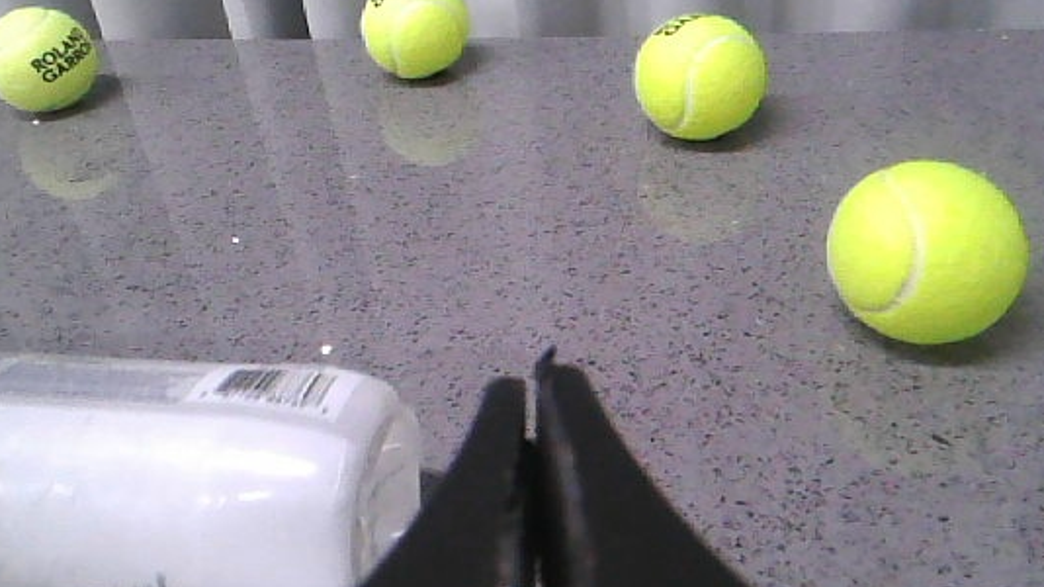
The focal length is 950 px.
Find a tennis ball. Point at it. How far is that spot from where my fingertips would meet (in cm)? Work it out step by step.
Where the fingertips would meet: at (539, 443), depth ≈ 11.7 cm
Tennis ball: at (927, 247), depth ≈ 32.0 cm
Ahead = object depth - fingertip depth = 32.0 - 11.7 = 20.3 cm
Right of the fingertips ≈ 13.0 cm
Down from the fingertips ≈ -1.0 cm
Total distance = √(ahead² + right² + down²) = √(20.3² + 13.0² + (-1.0)²) = 24.1 cm
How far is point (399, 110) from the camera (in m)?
0.580
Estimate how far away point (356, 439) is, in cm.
24.1
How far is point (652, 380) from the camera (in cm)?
34.7
